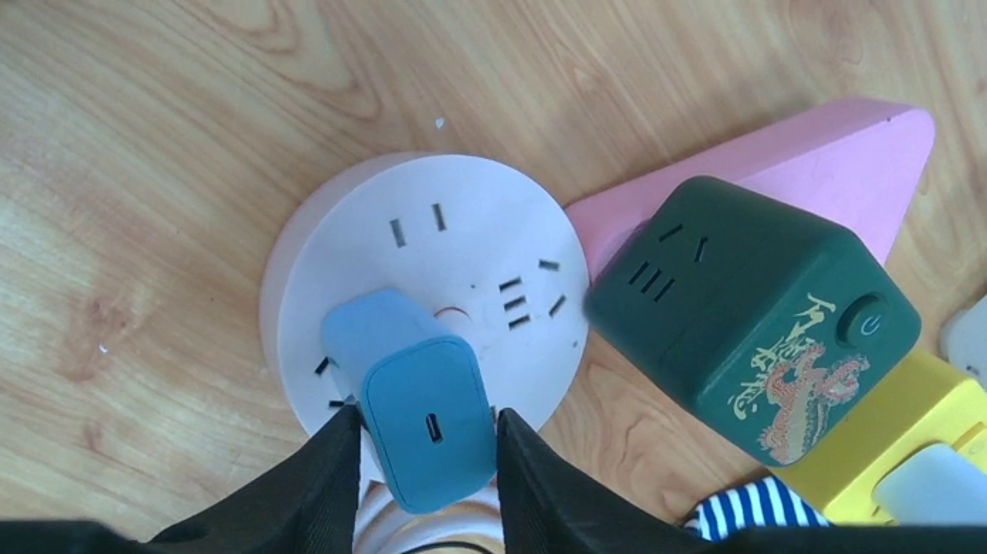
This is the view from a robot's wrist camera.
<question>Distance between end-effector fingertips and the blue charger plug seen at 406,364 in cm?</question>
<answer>2.3 cm.</answer>
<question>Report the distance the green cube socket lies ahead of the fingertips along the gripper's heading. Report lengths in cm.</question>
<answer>2.2 cm.</answer>
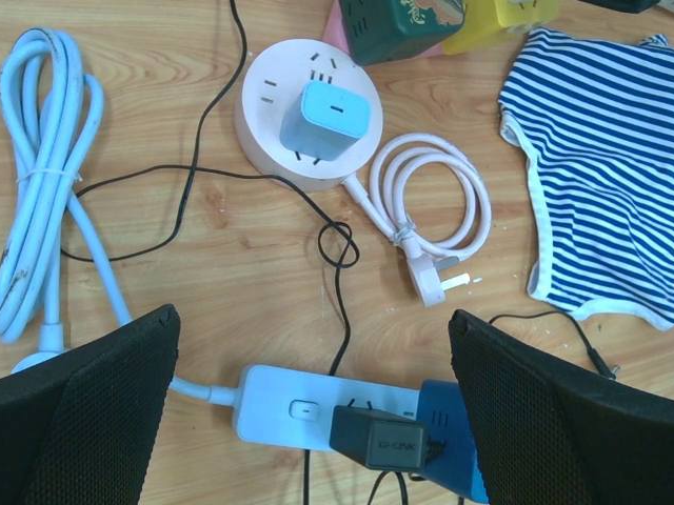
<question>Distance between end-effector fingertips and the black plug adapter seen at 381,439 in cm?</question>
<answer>11.6 cm.</answer>
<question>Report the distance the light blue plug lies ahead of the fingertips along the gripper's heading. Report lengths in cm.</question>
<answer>14.2 cm.</answer>
